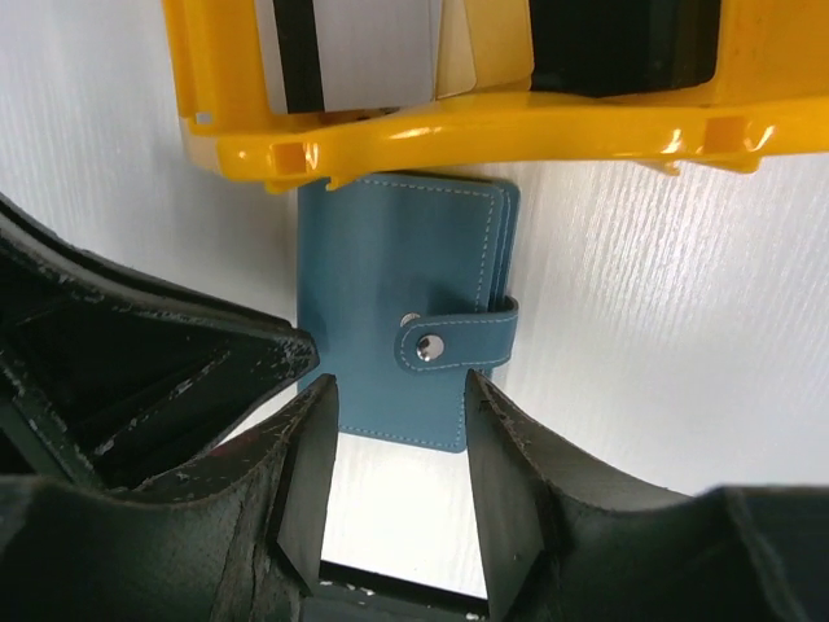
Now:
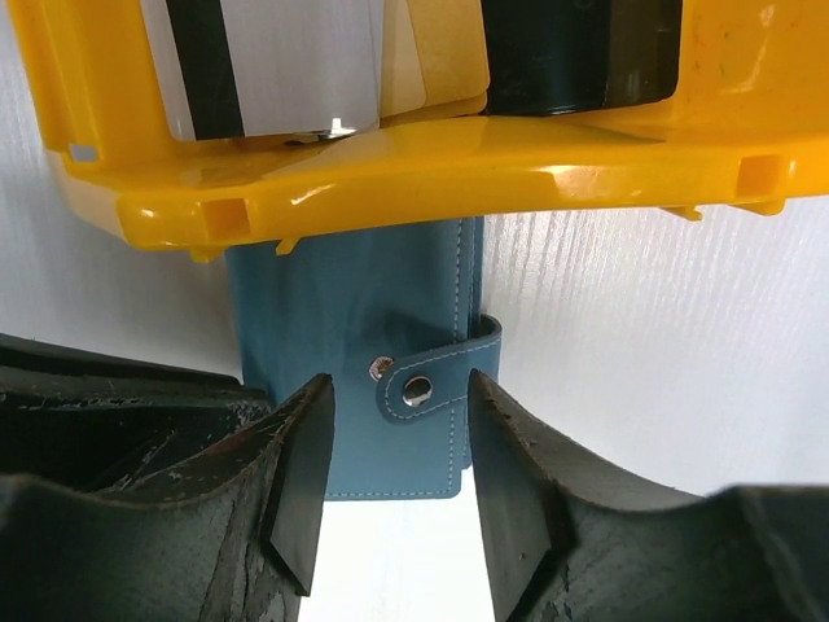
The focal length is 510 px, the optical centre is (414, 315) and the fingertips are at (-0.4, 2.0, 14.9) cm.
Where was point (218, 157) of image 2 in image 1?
[303, 125]
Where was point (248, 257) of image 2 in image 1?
[313, 210]
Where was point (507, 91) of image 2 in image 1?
[550, 75]
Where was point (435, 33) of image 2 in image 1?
[487, 26]
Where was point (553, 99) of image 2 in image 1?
[594, 82]
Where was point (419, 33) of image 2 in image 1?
[472, 25]
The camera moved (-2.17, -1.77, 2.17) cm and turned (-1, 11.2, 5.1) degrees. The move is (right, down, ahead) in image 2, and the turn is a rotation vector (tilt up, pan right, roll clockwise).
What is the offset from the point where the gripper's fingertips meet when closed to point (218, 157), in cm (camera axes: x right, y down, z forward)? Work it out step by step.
Same point in image 1: (303, 125)
Lens distortion: small
Without the rotation = (303, 125) rotated by (1, -11.2, -5.1) degrees = (173, 117)
Disparity in x = 173 - 218 = -45 px
Pixels from centre = 173 - 414 = -241 px
Depth = (focal length * move right - pixels from centre * move ahead) / disparity = (510 * (-2.17) - (-241) * 2.17) / (-45) = (-1106.7 - (-522.97)) / (-45) = -583.73 / (-45) = 13.0 cm
Right of the camera = (x - centre x) * depth / focal length = (218 - 414) * 13.0 / 510 = -5.0 cm
Down from the camera = (y - centre y) * depth / focal length = (157 - 315) * 13.0 / 510 = -4.0 cm
From the fingertips = (right, down, depth) - fingertips = (-5.0, -4.0, 13.0) - (-0.4, 2.0, 14.9) = (-4.6, -6.0, -1.9) cm
If I closed now, would that point be between the fingertips? no
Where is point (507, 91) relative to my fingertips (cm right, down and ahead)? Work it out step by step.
Same point in image 1: (550, 75)
Lens distortion: small
Without the rotation = (550, 75) rotated by (1, -11.2, -5.1) degrees = (427, 64)
Disparity in x = 427 - 507 = -80 px
Pixels from centre = 427 - 414 = 13 px
Depth = (focal length * move right - pixels from centre * move ahead) / disparity = (510 * (-2.17) - 13 * 2.17) / (-80) = (-1106.7 - 28.21) / (-80) = -1134.91 / (-80) = 14.2 cm
Right of the camera = (x - centre x) * depth / focal length = (507 - 414) * 14.2 / 510 = 2.6 cm
Down from the camera = (y - centre y) * depth / focal length = (91 - 315) * 14.2 / 510 = -6.2 cm
From the fingertips = (right, down, depth) - fingertips = (2.6, -6.2, 14.2) - (-0.4, 2.0, 14.9) = (3.0, -8.2, -0.7) cm
If I closed now, would that point be between the fingertips? no
